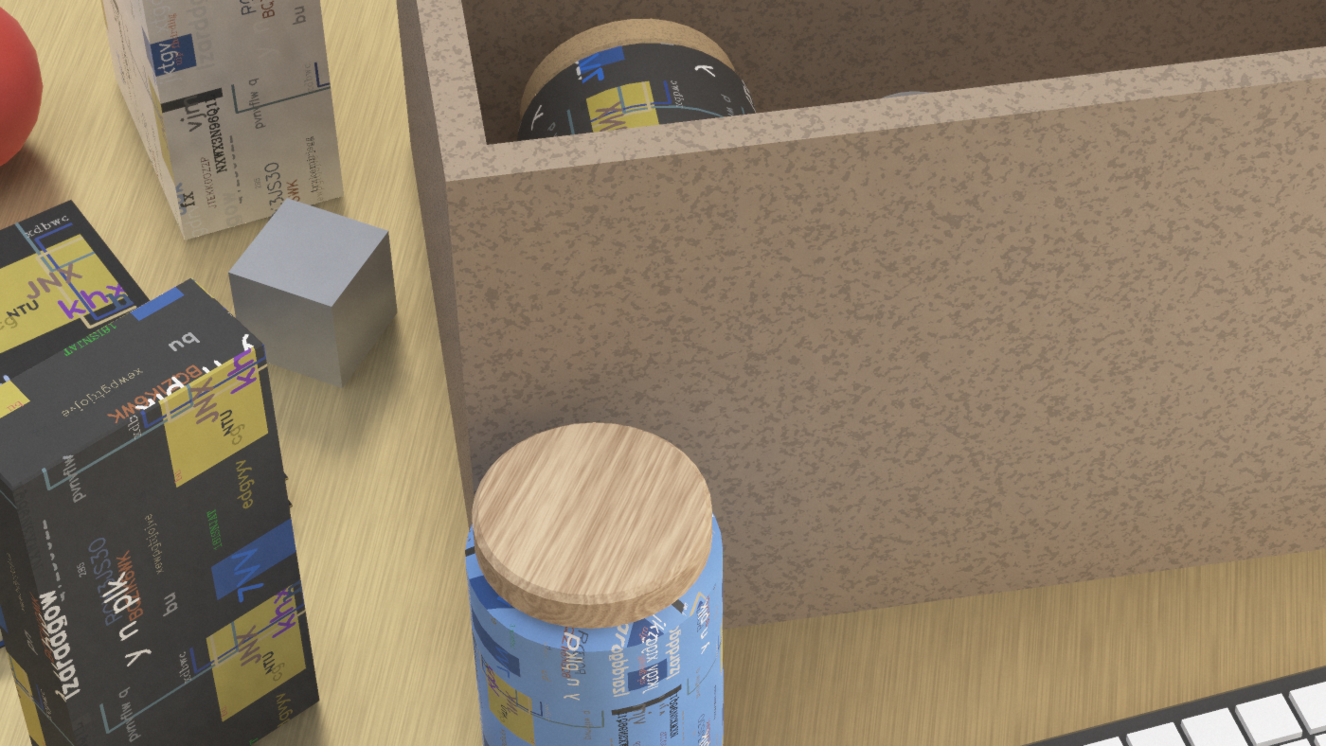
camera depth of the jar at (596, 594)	0.893 m.
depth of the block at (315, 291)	1.101 m.
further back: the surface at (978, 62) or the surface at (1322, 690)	The surface at (978, 62).
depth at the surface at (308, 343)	1.116 m.
